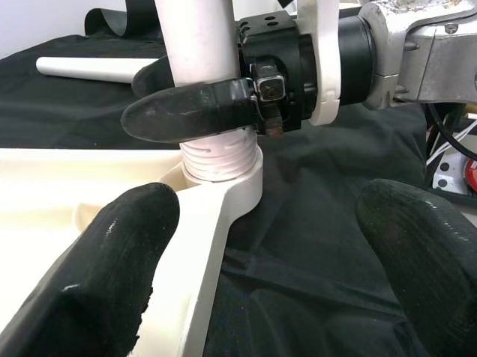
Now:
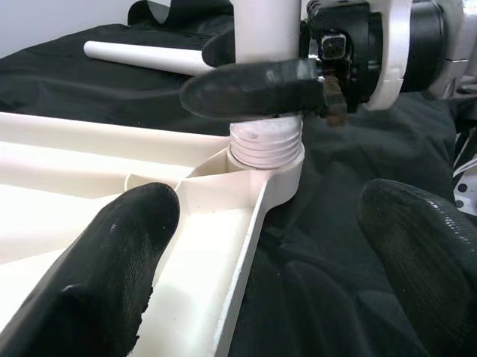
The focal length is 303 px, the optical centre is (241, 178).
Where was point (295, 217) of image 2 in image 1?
[264, 232]
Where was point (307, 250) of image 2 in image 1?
[277, 268]
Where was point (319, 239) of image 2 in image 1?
[289, 255]
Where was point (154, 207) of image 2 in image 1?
on the gripper
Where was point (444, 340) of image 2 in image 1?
on the gripper
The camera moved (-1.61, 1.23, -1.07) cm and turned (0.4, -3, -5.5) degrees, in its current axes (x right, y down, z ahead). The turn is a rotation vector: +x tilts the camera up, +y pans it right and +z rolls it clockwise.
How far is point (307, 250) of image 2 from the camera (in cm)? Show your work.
Match in image 1: (277, 268)
Lens distortion: small
With the camera's turn undone = (277, 268) rotated by (-0.4, 3, 5.5) degrees = (284, 275)
Disparity in y = 275 - 250 = 25 px
Pixels from centre = 275 - 178 = 97 px
Depth = (focal length · move down - pixels from centre · move ahead) / disparity = (303 · 1.23 - 97 · (-1.07)) / 25 = (372.69 - (-103.79)) / 25 = 476.48 / 25 = 19.1 cm
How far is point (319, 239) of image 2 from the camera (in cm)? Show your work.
Match in image 1: (289, 255)
Lens distortion: small
With the camera's turn undone = (289, 255) rotated by (-0.4, 3, 5.5) degrees = (298, 263)
Disparity in y = 263 - 239 = 24 px
Pixels from centre = 263 - 178 = 85 px
Depth = (focal length · move down - pixels from centre · move ahead) / disparity = (303 · 1.23 - 85 · (-1.07)) / 24 = (372.69 - (-90.95)) / 24 = 463.64 / 24 = 19.3 cm
